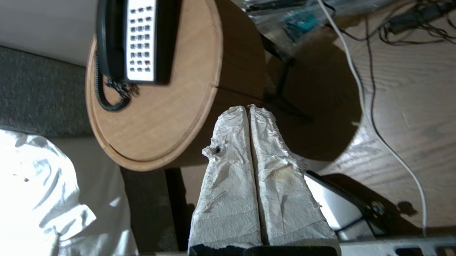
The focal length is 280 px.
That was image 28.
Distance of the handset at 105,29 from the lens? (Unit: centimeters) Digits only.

50.3

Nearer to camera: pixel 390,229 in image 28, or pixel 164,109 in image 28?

pixel 164,109 in image 28

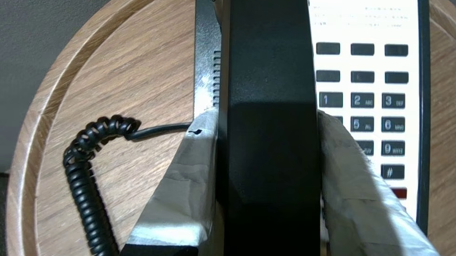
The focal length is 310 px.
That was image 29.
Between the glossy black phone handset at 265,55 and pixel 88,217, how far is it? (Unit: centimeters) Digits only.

17.3

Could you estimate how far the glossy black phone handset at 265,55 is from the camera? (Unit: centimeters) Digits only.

10.5

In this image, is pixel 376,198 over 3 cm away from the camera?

Yep.

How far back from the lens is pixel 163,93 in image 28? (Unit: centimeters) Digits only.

51.2

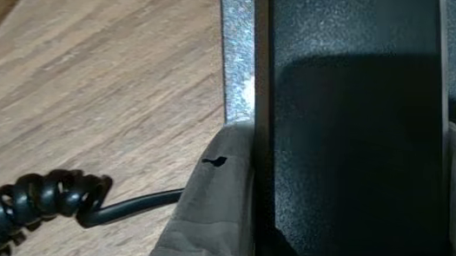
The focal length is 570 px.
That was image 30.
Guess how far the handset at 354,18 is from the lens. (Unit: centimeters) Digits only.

9.6

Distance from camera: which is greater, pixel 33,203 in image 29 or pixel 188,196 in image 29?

pixel 33,203 in image 29

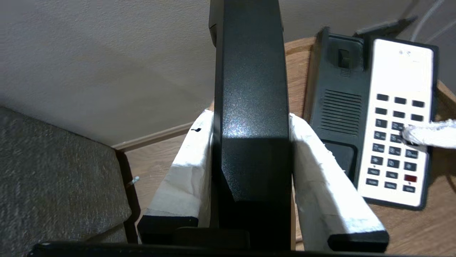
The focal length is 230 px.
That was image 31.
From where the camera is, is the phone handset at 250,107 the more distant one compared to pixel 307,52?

Nope.

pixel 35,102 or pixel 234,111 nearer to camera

pixel 234,111

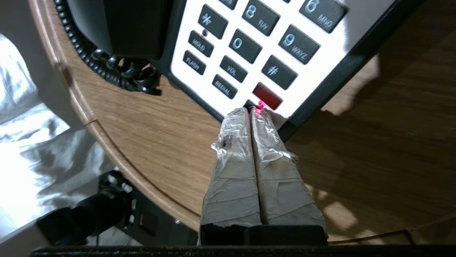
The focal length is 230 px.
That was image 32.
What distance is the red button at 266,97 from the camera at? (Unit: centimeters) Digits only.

10.7

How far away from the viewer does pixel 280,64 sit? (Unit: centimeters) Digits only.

9.7

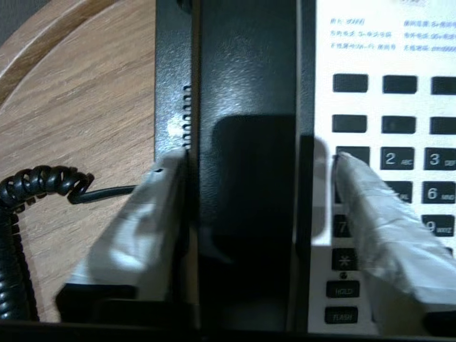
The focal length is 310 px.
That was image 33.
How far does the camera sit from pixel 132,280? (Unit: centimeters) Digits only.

6.1

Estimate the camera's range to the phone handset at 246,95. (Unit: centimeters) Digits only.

8.7

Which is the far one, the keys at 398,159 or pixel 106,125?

pixel 106,125

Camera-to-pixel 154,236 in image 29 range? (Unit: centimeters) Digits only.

6.4

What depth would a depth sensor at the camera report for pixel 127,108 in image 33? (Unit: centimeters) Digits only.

17.7

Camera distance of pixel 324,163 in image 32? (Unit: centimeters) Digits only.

14.8

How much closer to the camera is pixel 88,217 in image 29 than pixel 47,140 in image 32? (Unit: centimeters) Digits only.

30.7

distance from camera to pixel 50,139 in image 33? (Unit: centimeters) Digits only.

17.4

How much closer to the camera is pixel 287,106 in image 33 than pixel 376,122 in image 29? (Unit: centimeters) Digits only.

9.7

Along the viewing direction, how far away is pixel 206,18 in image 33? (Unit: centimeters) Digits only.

9.8

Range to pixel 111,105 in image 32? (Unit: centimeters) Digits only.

24.2

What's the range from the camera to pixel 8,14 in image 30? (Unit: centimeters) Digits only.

20.9

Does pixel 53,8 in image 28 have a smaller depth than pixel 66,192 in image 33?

Nope.

